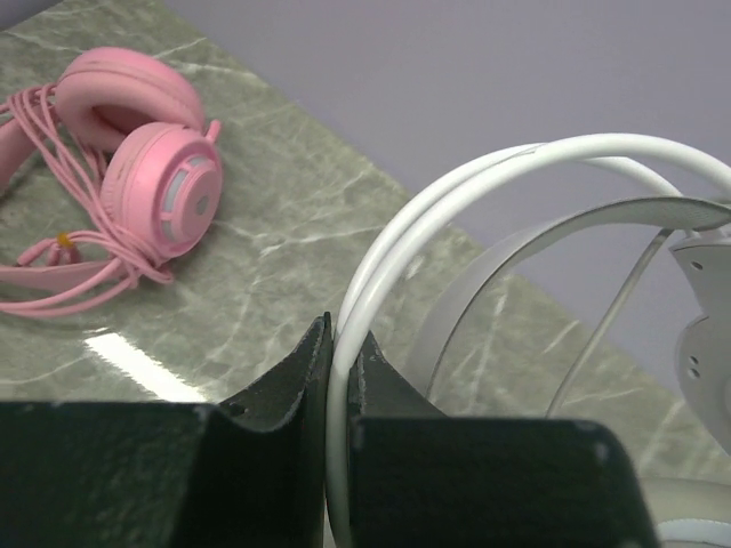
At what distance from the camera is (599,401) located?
464 millimetres

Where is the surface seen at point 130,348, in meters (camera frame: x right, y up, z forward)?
(-0.184, -0.057, 0.350)

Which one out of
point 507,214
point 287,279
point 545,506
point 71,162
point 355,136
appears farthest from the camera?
point 355,136

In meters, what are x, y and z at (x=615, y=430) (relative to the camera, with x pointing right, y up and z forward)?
(0.259, -0.159, 0.456)

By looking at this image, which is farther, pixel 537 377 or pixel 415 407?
pixel 537 377

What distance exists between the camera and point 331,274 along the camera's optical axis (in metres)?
0.425

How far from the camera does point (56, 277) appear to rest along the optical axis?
0.993 feet

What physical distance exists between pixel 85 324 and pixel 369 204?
10.93 inches

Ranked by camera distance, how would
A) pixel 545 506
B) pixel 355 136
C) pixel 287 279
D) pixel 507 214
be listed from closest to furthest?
pixel 545 506, pixel 287 279, pixel 507 214, pixel 355 136

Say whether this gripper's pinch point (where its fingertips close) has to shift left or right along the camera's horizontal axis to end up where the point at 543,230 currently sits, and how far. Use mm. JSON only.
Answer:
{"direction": "right", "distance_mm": 60}

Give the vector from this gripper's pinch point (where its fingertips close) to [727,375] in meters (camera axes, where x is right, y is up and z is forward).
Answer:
(0.153, -0.022, 0.030)

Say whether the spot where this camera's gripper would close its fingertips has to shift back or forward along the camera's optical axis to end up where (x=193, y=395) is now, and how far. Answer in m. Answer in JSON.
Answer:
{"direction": "forward", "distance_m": 0.202}

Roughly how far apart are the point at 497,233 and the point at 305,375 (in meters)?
0.416

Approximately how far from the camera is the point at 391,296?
1.426 ft

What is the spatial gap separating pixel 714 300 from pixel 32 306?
0.380m

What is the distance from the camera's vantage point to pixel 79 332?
1.127 feet

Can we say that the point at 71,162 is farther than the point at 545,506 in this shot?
Yes

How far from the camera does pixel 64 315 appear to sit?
0.344m

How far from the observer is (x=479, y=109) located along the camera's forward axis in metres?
0.379

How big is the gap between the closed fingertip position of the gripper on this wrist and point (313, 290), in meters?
0.268

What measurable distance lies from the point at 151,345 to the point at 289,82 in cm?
30.0

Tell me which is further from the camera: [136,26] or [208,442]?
[136,26]

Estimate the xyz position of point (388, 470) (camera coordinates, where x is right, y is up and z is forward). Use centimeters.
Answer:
(0.2, -1.4, 3.1)

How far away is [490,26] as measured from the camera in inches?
12.77

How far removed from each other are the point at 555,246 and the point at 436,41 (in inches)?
8.87

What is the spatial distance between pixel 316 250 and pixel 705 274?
0.315m

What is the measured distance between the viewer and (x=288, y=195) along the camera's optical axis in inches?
17.39
